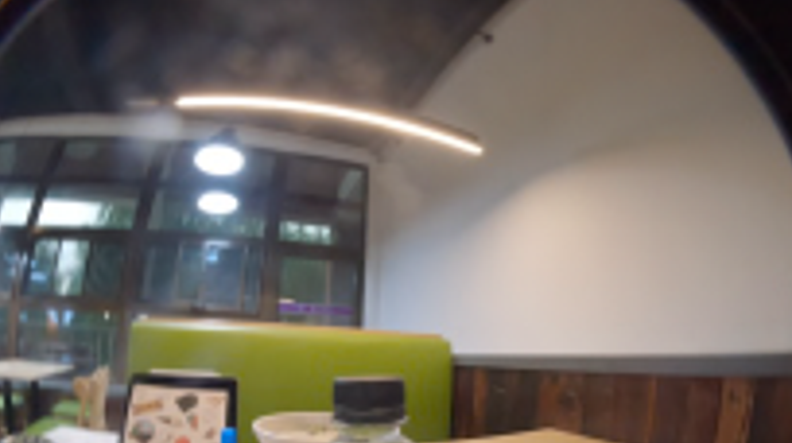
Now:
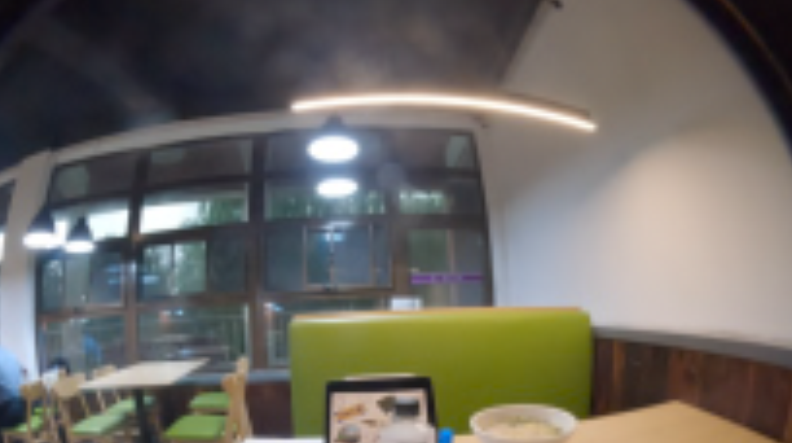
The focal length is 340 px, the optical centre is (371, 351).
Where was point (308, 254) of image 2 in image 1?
[182, 269]
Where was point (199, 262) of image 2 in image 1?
[80, 263]
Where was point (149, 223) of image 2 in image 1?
[48, 216]
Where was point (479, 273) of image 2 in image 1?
[349, 307]
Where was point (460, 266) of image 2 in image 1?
[334, 299]
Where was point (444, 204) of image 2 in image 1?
[328, 236]
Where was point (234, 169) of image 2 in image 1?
[133, 172]
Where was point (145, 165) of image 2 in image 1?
[58, 154]
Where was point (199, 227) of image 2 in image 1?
[90, 228]
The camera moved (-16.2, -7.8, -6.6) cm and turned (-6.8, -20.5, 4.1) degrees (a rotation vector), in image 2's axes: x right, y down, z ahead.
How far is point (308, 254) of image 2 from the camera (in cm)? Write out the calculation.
Same point in image 1: (182, 269)
Lens distortion: too large to triangulate
Estimated depth ≈ 312.2 cm
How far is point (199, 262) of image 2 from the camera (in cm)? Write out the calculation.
Same point in image 1: (80, 263)
Lens distortion: too large to triangulate
Estimated depth ≈ 294.0 cm
